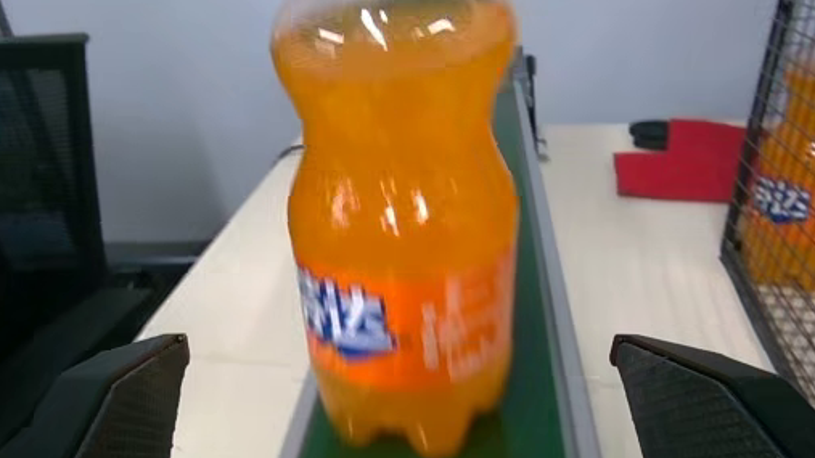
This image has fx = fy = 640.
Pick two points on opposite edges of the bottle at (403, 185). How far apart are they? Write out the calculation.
Physical span ≈ 5.9 cm
Endpoints: (292, 187), (513, 185)
Apparent span = sqrt((513 - 292)^2 + (187 - 185)^2) = 221 px
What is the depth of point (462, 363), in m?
0.173
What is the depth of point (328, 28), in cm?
14.5
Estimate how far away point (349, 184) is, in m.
0.158
